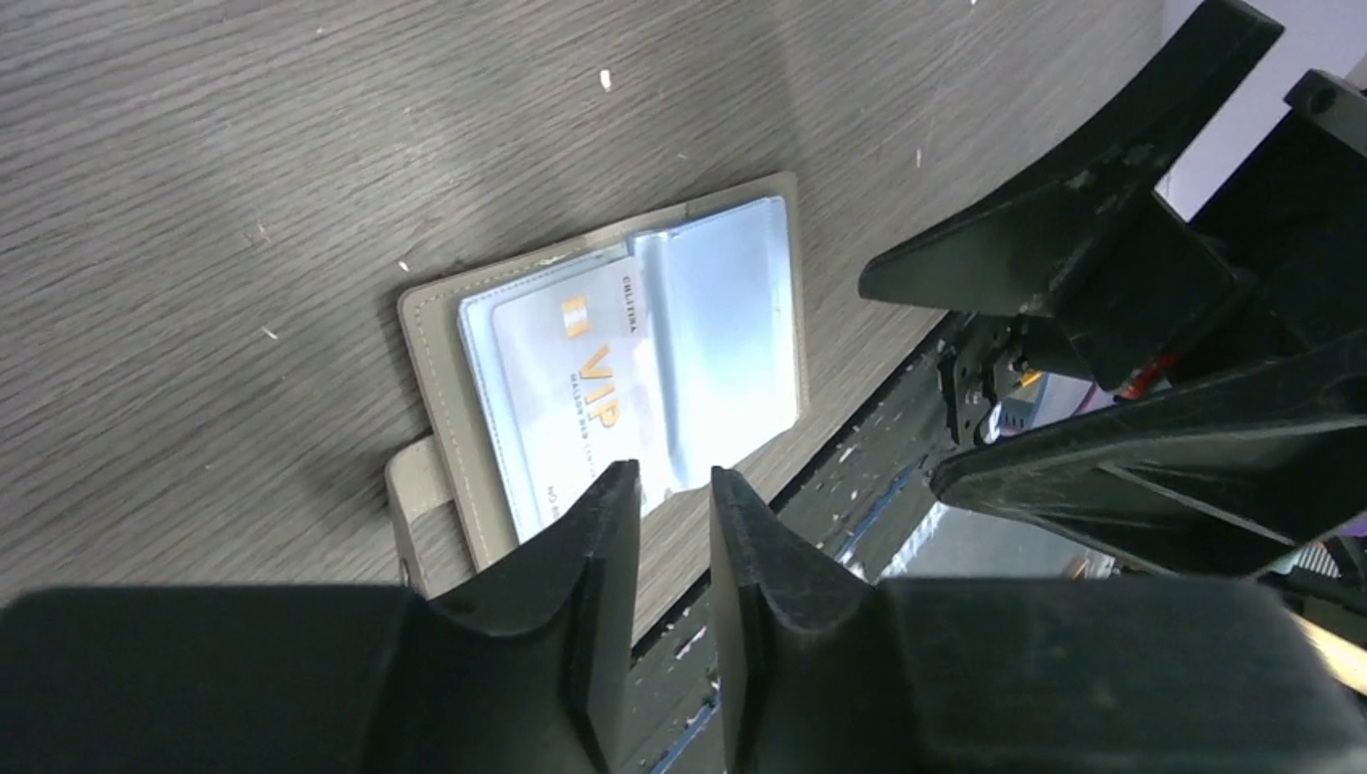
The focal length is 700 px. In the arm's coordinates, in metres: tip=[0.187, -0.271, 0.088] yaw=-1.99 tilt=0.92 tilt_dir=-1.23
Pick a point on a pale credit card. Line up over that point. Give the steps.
Pale credit card: pixel (571, 331)
Spot straight below the gripper: (512, 408)
Gap right in the picture ≈ 0.021 m
Gap up in the picture ≈ 0.019 m
Picture right, in the arm's axes = (cos(yaw), sin(yaw)) = (cos(-1.99), sin(-1.99)) = (-0.407, -0.913)
Picture up, in the arm's axes = (-sin(yaw), cos(yaw)) = (0.913, -0.407)
Move = gap right × picture right + gap up × picture up = 0.021 × (-0.407, -0.913) + 0.019 × (0.913, -0.407) = (0.009, -0.027) m
Target = tip + move = (0.187, -0.271) + (0.009, -0.027) = (0.196, -0.298) m
Distance to move = √(0.009² + (-0.027)²) = 0.028 m
Lined up already (within 0.02 m)? 0.028 ≥ 0.02, so no
